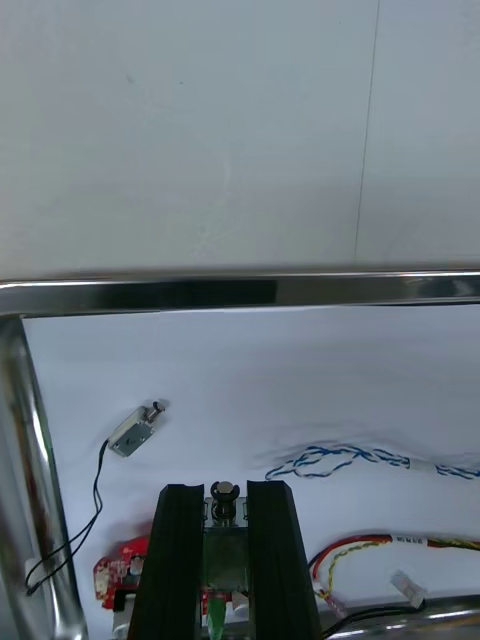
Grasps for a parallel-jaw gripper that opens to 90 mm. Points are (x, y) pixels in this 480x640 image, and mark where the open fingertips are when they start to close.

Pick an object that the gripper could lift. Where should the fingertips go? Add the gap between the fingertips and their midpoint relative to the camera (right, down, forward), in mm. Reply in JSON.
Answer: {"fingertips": [[104, 407], [159, 449]], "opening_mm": 34, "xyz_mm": [-45, 55, 181]}

